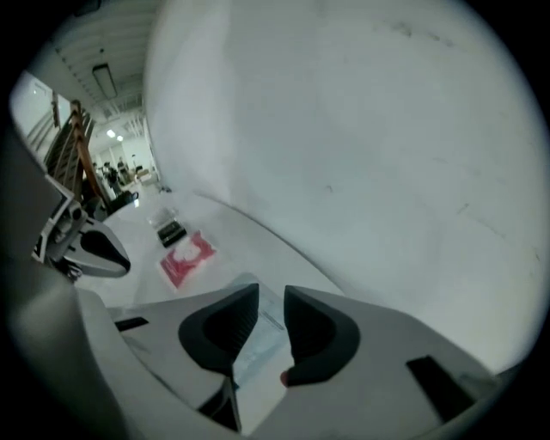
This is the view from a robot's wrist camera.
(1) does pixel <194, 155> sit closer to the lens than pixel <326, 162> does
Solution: no
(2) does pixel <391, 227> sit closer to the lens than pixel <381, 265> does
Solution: yes
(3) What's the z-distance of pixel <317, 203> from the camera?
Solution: I'd estimate 6.7 inches.
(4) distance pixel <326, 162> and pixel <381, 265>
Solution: About 6.0 inches, straight-line.
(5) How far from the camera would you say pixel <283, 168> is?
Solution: The depth is 7.2 inches.
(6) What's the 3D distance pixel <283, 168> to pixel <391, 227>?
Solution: Looks like 6.3 inches.
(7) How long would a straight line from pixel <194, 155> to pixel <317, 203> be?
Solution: Roughly 17.8 inches.
